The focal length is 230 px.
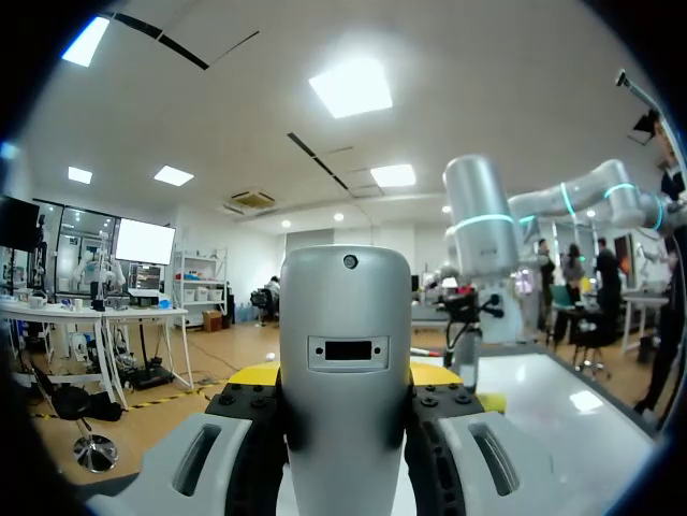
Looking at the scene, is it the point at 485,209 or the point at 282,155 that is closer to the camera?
the point at 485,209

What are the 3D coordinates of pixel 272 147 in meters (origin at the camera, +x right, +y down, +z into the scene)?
(-0.945, -1.458, 2.423)

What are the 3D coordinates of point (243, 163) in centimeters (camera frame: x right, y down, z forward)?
(-147.9, -143.0, 271.1)

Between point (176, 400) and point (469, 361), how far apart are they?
6.776 ft

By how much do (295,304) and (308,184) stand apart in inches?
148.89

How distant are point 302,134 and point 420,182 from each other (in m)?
2.069

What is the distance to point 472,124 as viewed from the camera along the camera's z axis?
1.842 metres

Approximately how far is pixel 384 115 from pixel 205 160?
94.15 inches

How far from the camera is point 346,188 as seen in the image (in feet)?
12.308

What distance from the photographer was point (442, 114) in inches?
70.98

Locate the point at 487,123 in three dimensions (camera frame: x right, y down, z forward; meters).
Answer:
(1.502, -1.545, 1.753)

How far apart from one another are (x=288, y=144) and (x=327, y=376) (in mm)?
2863

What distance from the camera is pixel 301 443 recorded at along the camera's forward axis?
0.231 ft

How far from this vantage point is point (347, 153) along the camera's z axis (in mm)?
2667

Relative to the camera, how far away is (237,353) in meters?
2.730

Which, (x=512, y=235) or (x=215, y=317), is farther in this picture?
(x=215, y=317)

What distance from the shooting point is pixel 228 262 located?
467.3 cm

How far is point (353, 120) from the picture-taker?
79.84 inches

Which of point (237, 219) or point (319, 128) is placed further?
point (237, 219)

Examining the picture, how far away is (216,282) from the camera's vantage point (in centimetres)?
425.3

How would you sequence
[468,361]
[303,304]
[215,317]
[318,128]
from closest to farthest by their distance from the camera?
[303,304], [468,361], [318,128], [215,317]

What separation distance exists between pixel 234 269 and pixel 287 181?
2616 mm

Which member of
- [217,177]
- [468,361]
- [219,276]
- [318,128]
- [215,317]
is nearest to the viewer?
[468,361]
